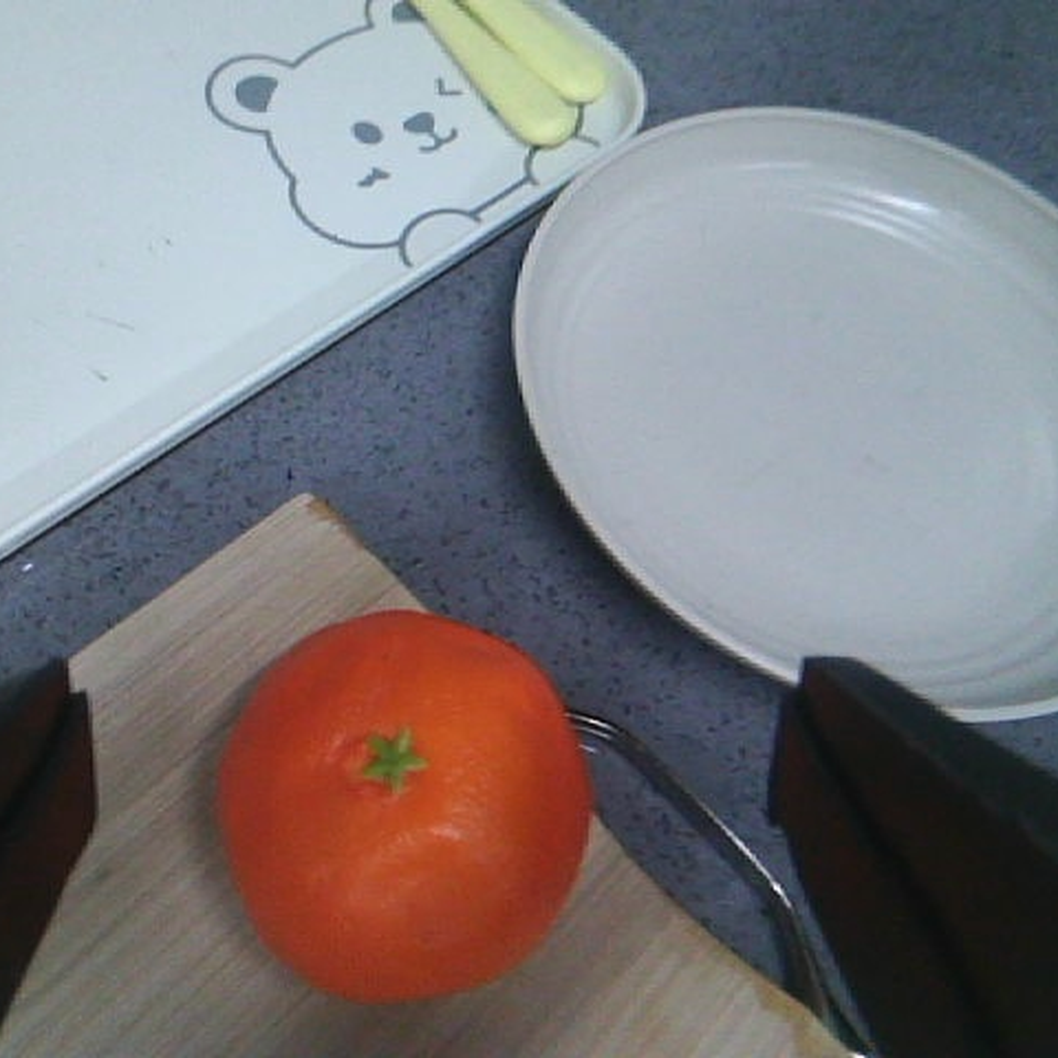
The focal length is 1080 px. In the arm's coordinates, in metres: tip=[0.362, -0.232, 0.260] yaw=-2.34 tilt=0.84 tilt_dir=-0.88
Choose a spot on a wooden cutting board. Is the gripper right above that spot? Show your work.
Wooden cutting board: at (153, 964)
Going straight down, the gripper lands at: (362, 881)
Error right in the picture ≈ -0.036 m
Error up in the picture ≈ -0.010 m
Picture right, in the arm's axes = (cos(yaw), sin(yaw)) = (cos(-2.34), sin(-2.34)) = (-0.696, -0.718)
Picture up, in the arm's axes = (-sin(yaw), cos(yaw)) = (0.718, -0.696)
Move = error right · picture right + error up · picture up = -0.036 · (-0.696, -0.718) + (-0.010) · (0.718, -0.696) = (0.018, 0.033) m
New position = tip + move = (0.362, -0.232) + (0.018, 0.033) = (0.380, -0.199) m
Length of the move = √(0.018² + 0.033²) = 0.038 m
Lined up (within 0.02 m)? 0.038 ≥ 0.02, so no
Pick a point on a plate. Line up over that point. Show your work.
Plate: at (827, 362)
Going straight down, the gripper lands at: (362, 881)
Error right in the picture ≈ 0.137 m
Error up in the picture ≈ 0.159 m
Picture right, in the arm's axes = (cos(yaw), sin(yaw)) = (cos(-2.34), sin(-2.34)) = (-0.696, -0.718)
Picture up, in the arm's axes = (-sin(yaw), cos(yaw)) = (0.718, -0.696)
Move = error right · picture right + error up · picture up = 0.137 · (-0.696, -0.718) + 0.159 · (0.718, -0.696) = (0.019, -0.209) m
New position = tip + move = (0.362, -0.232) + (0.019, -0.209) = (0.381, -0.441) m
Length of the move = √(0.019² + (-0.209)²) = 0.210 m
Lined up to begin with (within 0.02 m)? 0.210 ≥ 0.02, so no
